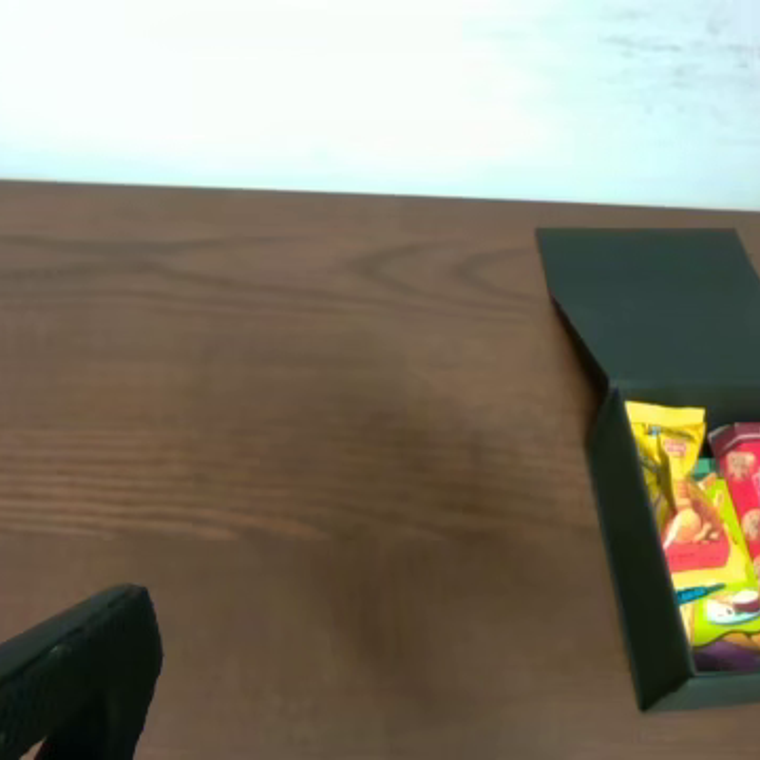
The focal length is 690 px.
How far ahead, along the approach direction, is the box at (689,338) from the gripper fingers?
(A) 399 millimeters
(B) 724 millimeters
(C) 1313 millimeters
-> (A) 399 millimeters
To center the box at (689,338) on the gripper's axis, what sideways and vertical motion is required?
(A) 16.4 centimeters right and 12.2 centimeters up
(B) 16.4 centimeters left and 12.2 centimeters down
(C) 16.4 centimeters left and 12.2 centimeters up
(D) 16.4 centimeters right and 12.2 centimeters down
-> (D) 16.4 centimeters right and 12.2 centimeters down
